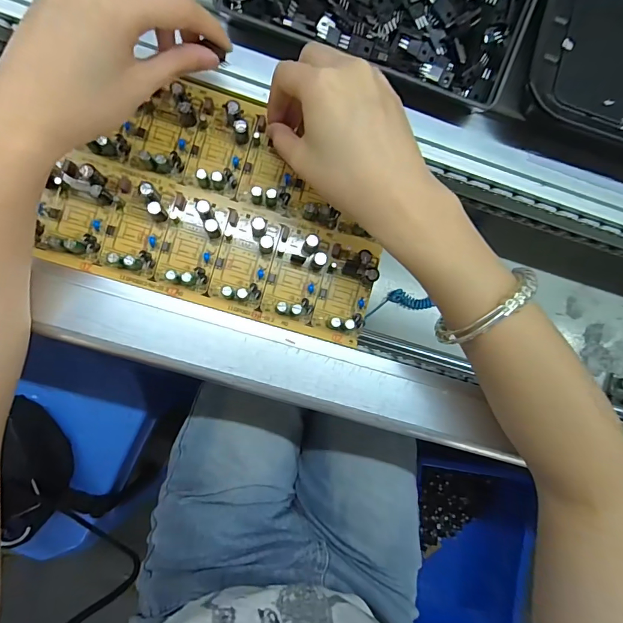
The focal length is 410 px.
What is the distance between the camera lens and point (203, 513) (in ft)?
1.395

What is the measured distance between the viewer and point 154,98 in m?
0.287

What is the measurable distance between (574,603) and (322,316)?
9.06 inches

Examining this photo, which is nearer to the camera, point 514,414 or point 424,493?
point 514,414

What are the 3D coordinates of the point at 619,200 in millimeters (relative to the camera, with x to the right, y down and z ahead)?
(235, -85, 316)

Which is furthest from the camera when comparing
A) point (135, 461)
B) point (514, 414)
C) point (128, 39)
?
point (135, 461)

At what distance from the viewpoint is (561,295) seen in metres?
0.439

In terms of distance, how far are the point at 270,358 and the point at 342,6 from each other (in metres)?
0.233

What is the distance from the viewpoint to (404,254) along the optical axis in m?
0.220

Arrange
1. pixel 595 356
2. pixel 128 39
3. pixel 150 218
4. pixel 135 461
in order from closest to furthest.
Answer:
pixel 128 39, pixel 150 218, pixel 595 356, pixel 135 461

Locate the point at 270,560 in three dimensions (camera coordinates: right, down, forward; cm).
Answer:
(-4.4, 26.5, 42.4)

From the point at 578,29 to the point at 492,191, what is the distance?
132mm

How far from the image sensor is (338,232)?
300 millimetres

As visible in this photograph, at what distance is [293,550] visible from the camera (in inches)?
17.13

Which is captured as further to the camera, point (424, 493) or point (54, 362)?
point (424, 493)

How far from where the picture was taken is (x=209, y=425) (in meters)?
0.436

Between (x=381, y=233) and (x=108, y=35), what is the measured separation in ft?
0.522

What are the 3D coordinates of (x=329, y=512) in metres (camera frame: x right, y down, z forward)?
(0.021, 0.239, 0.478)

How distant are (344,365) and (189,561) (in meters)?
0.306

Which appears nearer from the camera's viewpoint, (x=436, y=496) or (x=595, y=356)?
(x=595, y=356)

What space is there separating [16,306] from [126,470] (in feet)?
1.353

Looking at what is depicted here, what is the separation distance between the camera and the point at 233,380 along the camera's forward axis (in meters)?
0.279

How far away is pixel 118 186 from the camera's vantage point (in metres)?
0.282
